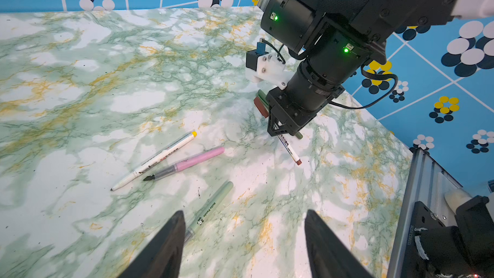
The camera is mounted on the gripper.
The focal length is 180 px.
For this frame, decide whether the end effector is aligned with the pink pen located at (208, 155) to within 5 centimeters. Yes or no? no
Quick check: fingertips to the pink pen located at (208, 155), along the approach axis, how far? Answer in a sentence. The fingertips would draw even with the pink pen located at (208, 155) after a forward move of 0.171 meters.
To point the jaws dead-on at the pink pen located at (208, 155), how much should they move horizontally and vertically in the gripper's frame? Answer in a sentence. The sideways and vertical offset from the gripper's axis to the pink pen located at (208, 155) is 0.052 meters to the left and 0.094 meters down.
